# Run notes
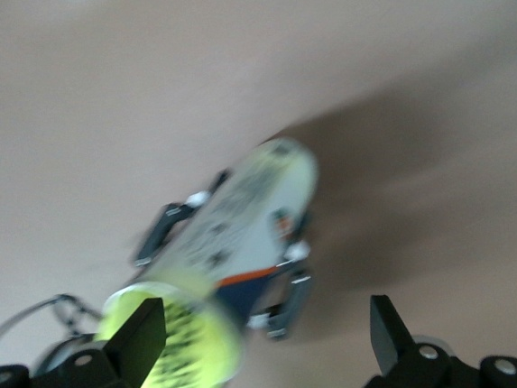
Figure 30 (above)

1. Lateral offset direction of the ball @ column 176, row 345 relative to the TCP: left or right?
left
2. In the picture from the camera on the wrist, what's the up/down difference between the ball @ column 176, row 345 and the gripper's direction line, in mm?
About 25 mm down.
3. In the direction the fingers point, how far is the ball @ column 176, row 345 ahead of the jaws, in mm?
5 mm in the pointing direction.
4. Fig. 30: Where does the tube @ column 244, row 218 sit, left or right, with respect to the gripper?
Going by the photo, left.
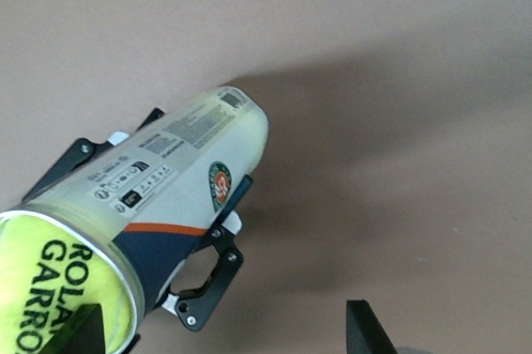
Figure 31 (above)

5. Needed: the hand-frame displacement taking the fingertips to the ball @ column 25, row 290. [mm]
It's 63 mm to the left, 20 mm up and 28 mm back.
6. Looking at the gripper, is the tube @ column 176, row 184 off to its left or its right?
Pretty sure it's left.
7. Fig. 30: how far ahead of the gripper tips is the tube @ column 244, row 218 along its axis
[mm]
Something like 57 mm.
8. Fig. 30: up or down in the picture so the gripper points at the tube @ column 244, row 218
Go up to aim at the tube @ column 244, row 218.
